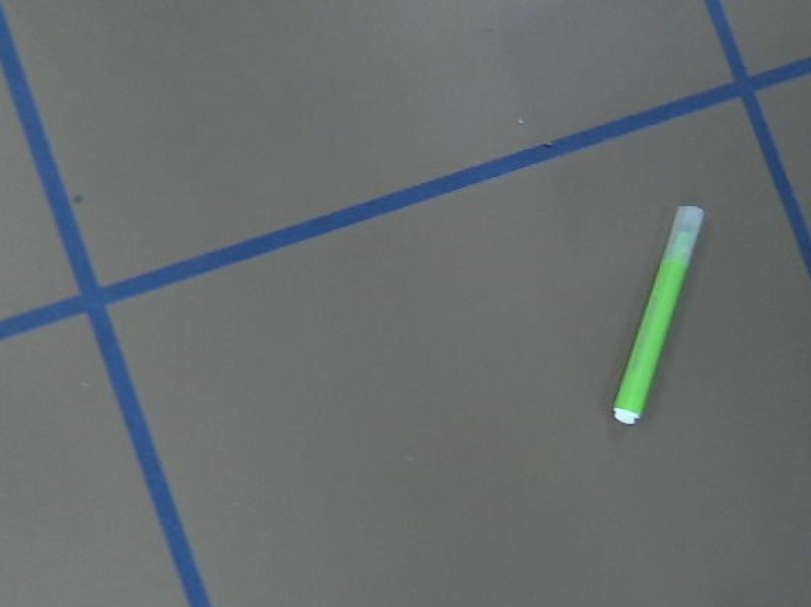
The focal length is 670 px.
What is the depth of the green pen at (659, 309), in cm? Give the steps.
Actual size: about 13.5 cm
Edge pixels: (623, 421), (694, 206)
Apparent size = sqrt((694 - 623)^2 + (421 - 206)^2) = 226 px
Distance = focal length * actual size / apparent size = 670 * 13.5 / 226 = 40.0 cm
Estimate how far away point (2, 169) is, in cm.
35.8
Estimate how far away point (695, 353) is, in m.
0.407
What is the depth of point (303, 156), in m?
0.381
